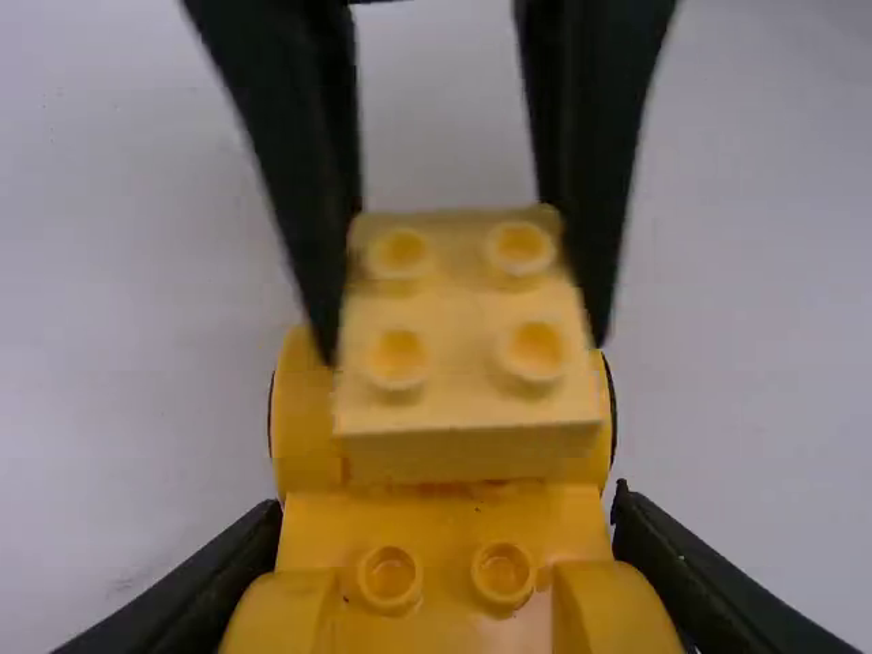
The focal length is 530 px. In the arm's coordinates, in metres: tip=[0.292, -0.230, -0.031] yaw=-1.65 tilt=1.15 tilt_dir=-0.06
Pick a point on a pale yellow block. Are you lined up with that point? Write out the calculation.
Pale yellow block: at (463, 327)
Spot straight below the gripper: (450, 525)
Error right in the picture ≈ 0.003 m
Error up in the picture ≈ 0.010 m
Picture right, in the arm's axes = (cos(yaw), sin(yaw)) = (cos(-1.65), sin(-1.65)) = (-0.079, -0.997)
Picture up, in the arm's axes = (-sin(yaw), cos(yaw)) = (0.997, -0.079)
Move = error right · picture right + error up · picture up = 0.003 · (-0.079, -0.997) + 0.010 · (0.997, -0.079) = (0.010, -0.004) m
Target = tip + move = (0.292, -0.230) + (0.010, -0.004) = (0.302, -0.234) m
Length of the move = √(0.010² + (-0.004)²) = 0.011 m
Lined up (within 0.02 m)? 0.011 < 0.02, so yes
